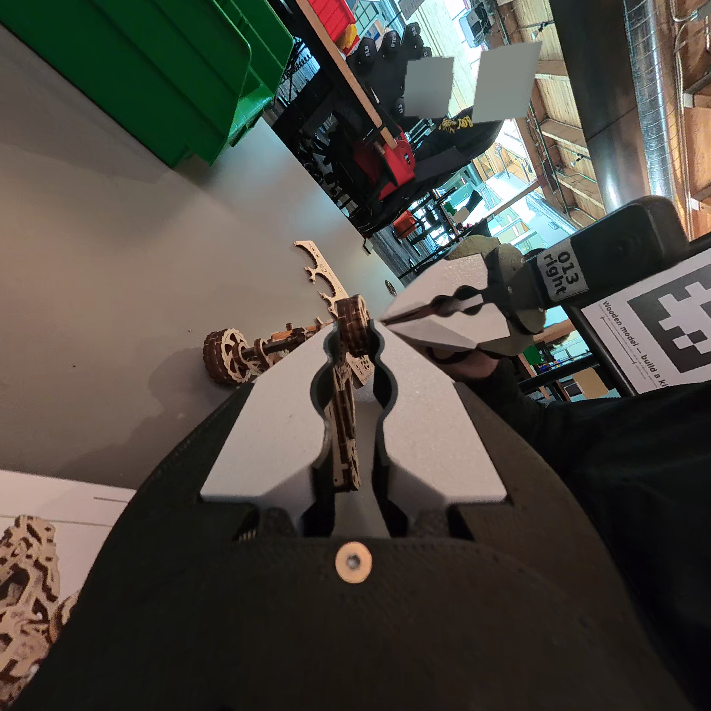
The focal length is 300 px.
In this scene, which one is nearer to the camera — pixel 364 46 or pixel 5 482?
pixel 5 482

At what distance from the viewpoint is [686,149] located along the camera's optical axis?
3097 millimetres

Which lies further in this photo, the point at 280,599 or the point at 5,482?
the point at 5,482

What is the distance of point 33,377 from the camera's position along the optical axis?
0.112 meters

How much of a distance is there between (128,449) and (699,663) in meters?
0.364

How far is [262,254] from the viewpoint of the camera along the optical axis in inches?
10.57

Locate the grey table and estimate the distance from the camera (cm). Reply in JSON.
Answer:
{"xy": [96, 288], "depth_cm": 14.5}

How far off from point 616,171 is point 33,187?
5325 mm

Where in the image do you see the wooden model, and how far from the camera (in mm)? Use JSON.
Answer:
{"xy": [347, 388], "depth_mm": 179}

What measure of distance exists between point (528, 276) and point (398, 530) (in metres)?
0.223

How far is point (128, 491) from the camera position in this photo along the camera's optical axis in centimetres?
10.0

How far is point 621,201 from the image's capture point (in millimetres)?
3777

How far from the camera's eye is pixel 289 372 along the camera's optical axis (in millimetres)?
99

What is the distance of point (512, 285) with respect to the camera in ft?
0.721

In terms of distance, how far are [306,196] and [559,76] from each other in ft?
19.511

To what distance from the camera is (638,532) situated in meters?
0.259

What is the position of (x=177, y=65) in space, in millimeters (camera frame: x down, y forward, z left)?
(-174, 179, 107)

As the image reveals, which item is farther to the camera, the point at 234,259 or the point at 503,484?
the point at 234,259

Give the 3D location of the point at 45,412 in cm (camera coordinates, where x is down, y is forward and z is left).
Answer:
(2.1, 11.1, 11.5)
